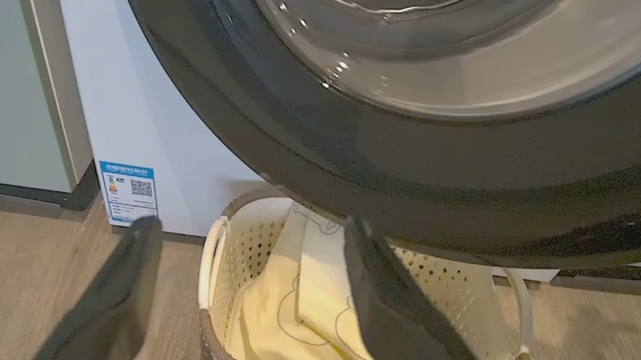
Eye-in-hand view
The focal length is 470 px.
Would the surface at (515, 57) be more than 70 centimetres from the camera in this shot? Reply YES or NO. NO.
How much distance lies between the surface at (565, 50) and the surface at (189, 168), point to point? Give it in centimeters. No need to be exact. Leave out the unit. 40
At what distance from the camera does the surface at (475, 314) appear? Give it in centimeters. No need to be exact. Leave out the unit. 52
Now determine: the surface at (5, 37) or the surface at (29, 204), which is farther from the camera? surface at (29, 204)
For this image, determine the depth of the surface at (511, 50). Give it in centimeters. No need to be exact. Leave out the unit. 45
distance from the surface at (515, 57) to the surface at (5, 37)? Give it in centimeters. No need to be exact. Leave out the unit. 49
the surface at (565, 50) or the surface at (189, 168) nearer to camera surface at (565, 50)
